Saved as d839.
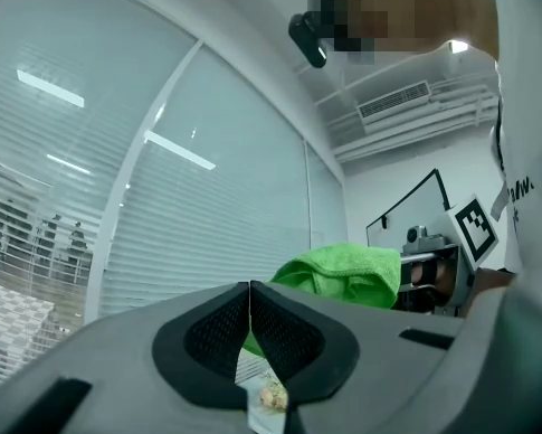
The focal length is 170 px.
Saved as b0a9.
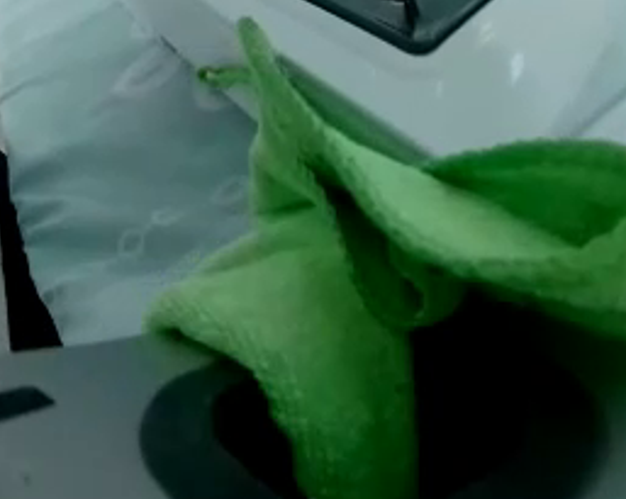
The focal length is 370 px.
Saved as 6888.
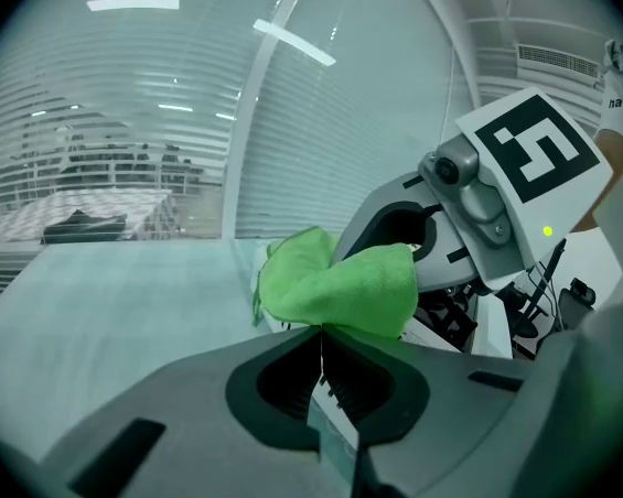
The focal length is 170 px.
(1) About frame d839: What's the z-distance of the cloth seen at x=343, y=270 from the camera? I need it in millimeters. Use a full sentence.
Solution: The image puts the cloth seen at x=343, y=270 at a depth of 138 millimeters.
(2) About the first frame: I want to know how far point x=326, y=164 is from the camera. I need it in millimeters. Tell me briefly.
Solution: The camera depth at point x=326, y=164 is 1749 millimeters.
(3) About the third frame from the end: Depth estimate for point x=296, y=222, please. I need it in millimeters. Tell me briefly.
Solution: Point x=296, y=222 sits 1061 millimeters from the camera.
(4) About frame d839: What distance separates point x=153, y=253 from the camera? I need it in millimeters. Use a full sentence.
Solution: Seen from the camera, point x=153, y=253 lies at a depth of 406 millimeters.
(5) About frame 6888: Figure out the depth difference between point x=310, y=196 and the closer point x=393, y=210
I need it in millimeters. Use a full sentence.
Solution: Point x=310, y=196 is more remote from the camera than point x=393, y=210 by 391 millimeters.
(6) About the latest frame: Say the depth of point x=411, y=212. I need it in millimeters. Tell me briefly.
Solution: The camera sees point x=411, y=212 at a depth of 109 millimeters.
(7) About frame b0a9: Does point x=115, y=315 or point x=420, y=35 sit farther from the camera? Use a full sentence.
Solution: Of point x=115, y=315 and point x=420, y=35, the one farther from the camera is point x=115, y=315.
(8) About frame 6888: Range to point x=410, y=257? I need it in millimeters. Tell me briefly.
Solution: The distance between the lens and point x=410, y=257 is 99 millimeters.
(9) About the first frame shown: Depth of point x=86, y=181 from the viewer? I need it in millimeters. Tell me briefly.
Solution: The distance between the lens and point x=86, y=181 is 265 millimeters.
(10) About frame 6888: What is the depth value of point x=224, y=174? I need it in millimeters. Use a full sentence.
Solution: Seen from the camera, point x=224, y=174 lies at a depth of 333 millimeters.
